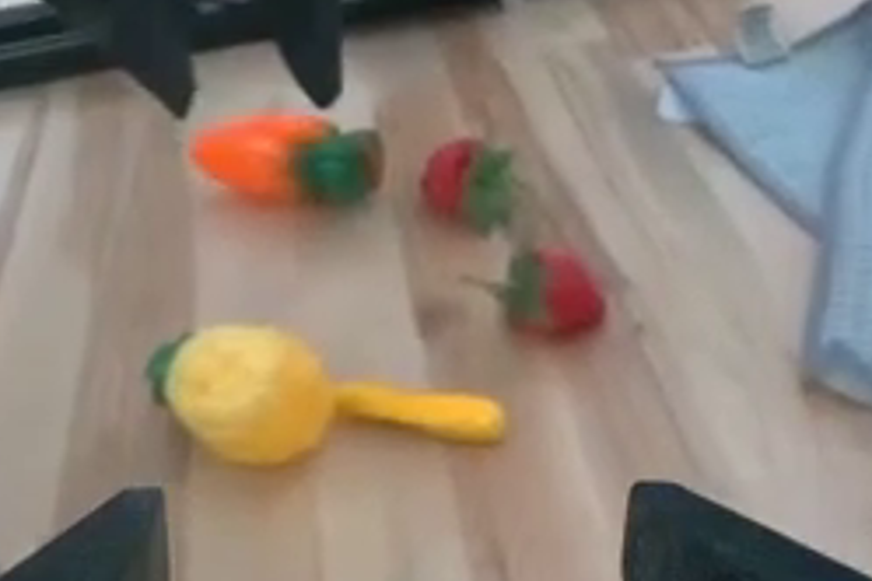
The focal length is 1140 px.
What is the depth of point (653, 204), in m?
0.472
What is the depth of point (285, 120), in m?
0.510
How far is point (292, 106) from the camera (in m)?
0.598
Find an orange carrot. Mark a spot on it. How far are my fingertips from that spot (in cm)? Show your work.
Where the fingertips would meet: at (400, 525), depth ≈ 10.9 cm
Orange carrot: at (274, 155), depth ≈ 50.3 cm
Forward = object depth - fingertip depth = 50.3 - 10.9 = 39.4 cm
Right of the fingertips ≈ -1.7 cm
Down from the fingertips ≈ -9.6 cm
Straight-line distance = √(forward² + right² + down²) = √(39.4² + (-1.7)² + (-9.6)²) = 40.6 cm
